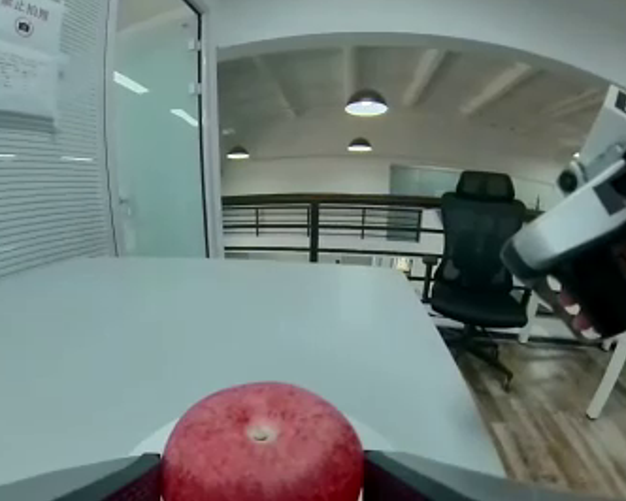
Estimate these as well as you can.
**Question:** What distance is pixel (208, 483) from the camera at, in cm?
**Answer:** Roughly 5.5 cm.

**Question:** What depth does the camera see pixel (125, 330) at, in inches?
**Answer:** Roughly 10.8 in.

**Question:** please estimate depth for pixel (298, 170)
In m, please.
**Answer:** Roughly 4.925 m.

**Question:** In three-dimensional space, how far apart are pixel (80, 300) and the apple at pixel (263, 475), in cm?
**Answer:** Roughly 48.0 cm.

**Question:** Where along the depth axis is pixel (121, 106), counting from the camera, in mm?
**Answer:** Roughly 1104 mm.

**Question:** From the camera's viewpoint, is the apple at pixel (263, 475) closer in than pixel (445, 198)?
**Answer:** Yes.

